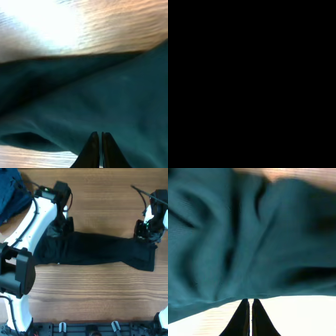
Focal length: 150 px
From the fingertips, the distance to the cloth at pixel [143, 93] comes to 6.1 centimeters.
